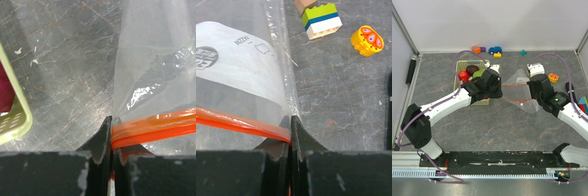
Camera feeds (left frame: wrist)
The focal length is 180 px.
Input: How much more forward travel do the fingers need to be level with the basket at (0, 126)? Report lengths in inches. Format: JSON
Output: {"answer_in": 1.0}
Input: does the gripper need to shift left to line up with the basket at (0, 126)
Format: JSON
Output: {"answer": true}
